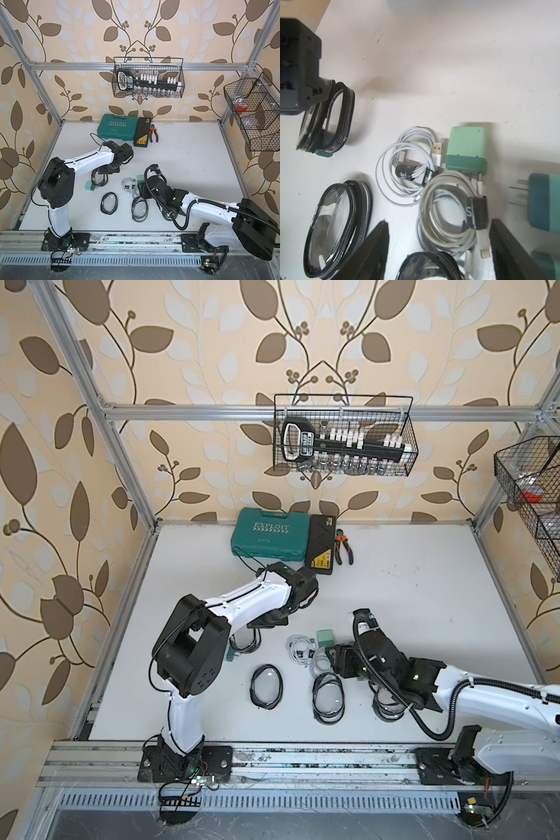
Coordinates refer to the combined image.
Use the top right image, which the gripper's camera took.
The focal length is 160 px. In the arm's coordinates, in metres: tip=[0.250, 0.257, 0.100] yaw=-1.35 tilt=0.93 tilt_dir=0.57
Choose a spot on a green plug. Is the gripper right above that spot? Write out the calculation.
Green plug: pixel (468, 147)
Where the gripper would land: (466, 222)
Error right in the picture: about 0.006 m
Error up in the picture: about 0.066 m
Picture right, in the arm's axes = (cos(yaw), sin(yaw)) = (cos(-1.35), sin(-1.35)) = (0.219, -0.976)
Picture up, in the arm's axes = (-sin(yaw), cos(yaw)) = (0.976, 0.219)
Move = error right * picture right + error up * picture up = 0.006 * (0.219, -0.976) + 0.066 * (0.976, 0.219) = (0.066, 0.009) m
Target = tip + move = (0.250, 0.257) + (0.066, 0.009) = (0.316, 0.266) m
Distance to move = sqrt(0.066^2 + 0.009^2) = 0.067 m
Lined up (within 0.02 m)? 0.067 >= 0.02, so no
